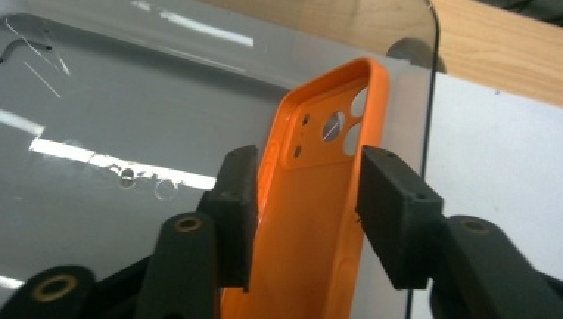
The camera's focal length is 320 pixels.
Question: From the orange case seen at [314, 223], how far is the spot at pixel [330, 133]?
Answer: 45 mm

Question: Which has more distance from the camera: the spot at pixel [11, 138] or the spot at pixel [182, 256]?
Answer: The spot at pixel [11, 138]

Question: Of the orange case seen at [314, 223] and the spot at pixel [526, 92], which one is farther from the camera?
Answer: The spot at pixel [526, 92]

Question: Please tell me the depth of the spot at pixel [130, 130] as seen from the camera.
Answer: 185 mm

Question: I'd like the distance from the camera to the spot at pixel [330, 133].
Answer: 155 mm

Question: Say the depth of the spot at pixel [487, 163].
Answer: 215 mm

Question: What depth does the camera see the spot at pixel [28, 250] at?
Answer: 161 mm

